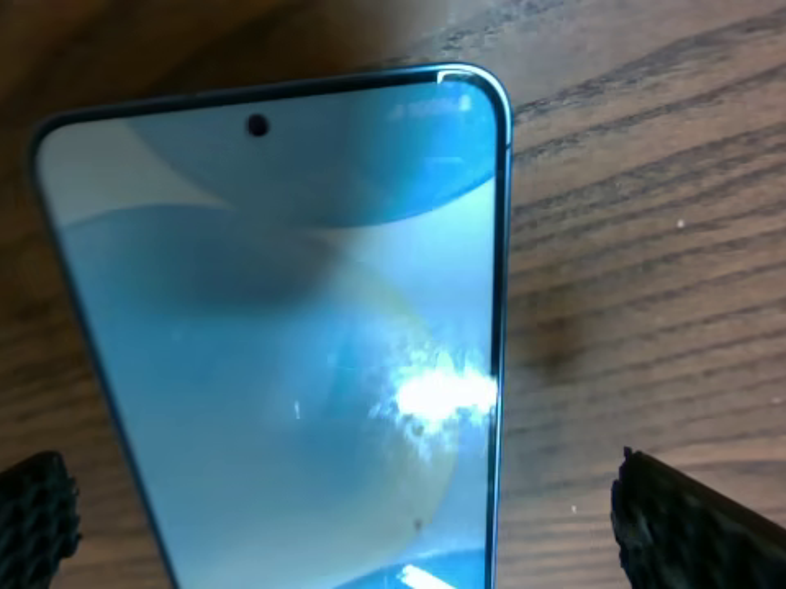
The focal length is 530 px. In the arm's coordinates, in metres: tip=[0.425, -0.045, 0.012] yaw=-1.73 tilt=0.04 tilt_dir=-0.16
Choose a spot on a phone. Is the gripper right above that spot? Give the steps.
Phone: pixel (279, 215)
Where the gripper would land: (324, 443)
Gap right in the image ≈ -0.008 m
Gap up in the image ≈ 0.046 m
Image right, in the arm's axes = (cos(yaw), sin(yaw)) = (cos(-1.73), sin(-1.73)) = (-0.159, -0.987)
Image up, in the arm's axes = (-sin(yaw), cos(yaw)) = (0.987, -0.159)
Move = gap right × image right + gap up × image up = -0.008 × (-0.159, -0.987) + 0.046 × (0.987, -0.159) = (0.047, 0.001) m
New position = tip + move = (0.425, -0.045) + (0.047, 0.001) = (0.472, -0.044) m
Distance to move = √(0.047² + 0.001²) = 0.047 m
Lined up (within 0.02 m)? 0.047 ≥ 0.02, so no
